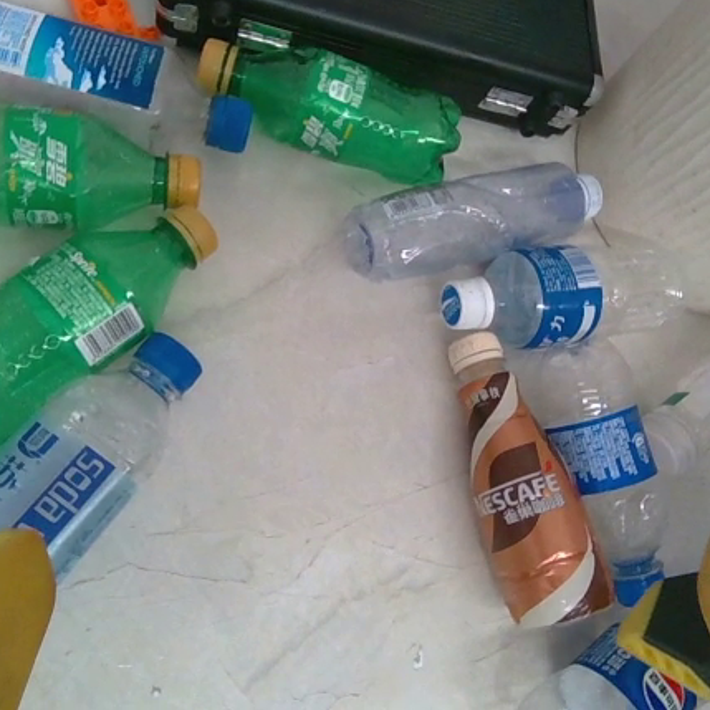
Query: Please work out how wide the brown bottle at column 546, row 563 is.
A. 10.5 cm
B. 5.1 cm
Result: B
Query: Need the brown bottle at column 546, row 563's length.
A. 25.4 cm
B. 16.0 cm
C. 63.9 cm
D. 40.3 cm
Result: B
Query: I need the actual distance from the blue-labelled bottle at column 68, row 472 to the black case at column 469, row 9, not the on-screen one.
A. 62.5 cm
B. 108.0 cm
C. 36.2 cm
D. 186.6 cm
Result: C
